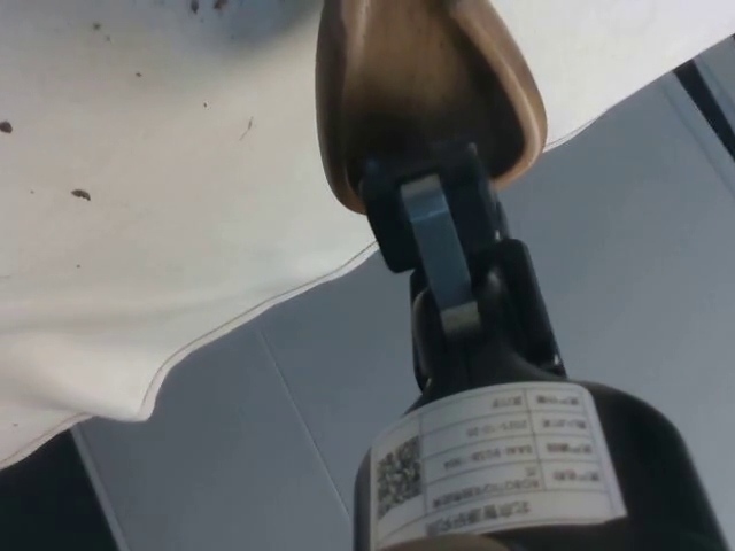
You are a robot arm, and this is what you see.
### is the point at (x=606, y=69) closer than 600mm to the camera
yes

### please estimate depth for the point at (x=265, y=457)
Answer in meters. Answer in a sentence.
In camera coordinates, the point at (x=265, y=457) has a depth of 1.129m.

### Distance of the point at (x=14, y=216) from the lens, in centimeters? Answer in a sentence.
The distance between the lens and the point at (x=14, y=216) is 29.3cm.

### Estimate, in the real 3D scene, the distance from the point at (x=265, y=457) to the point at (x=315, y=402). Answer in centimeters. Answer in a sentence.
The point at (x=265, y=457) and the point at (x=315, y=402) are 12.1cm apart.

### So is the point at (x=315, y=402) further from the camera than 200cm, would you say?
no

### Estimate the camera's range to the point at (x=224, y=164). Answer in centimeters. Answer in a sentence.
The point at (x=224, y=164) appears at a camera distance of 33.8cm.

